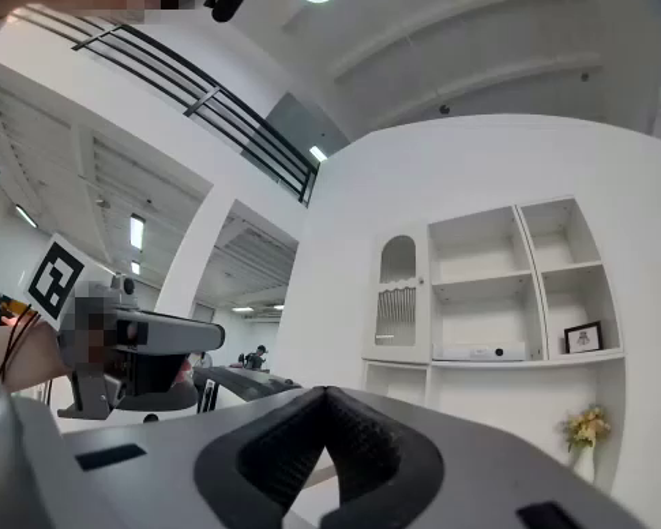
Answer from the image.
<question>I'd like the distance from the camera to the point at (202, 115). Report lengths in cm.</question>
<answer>179.5cm</answer>
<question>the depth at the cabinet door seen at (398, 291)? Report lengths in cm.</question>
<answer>86.8cm</answer>
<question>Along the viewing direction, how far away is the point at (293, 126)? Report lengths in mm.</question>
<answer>3403mm</answer>
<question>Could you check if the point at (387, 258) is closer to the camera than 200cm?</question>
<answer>yep</answer>
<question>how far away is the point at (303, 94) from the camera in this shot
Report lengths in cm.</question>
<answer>292.1cm</answer>
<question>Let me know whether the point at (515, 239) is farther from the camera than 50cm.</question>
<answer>yep</answer>
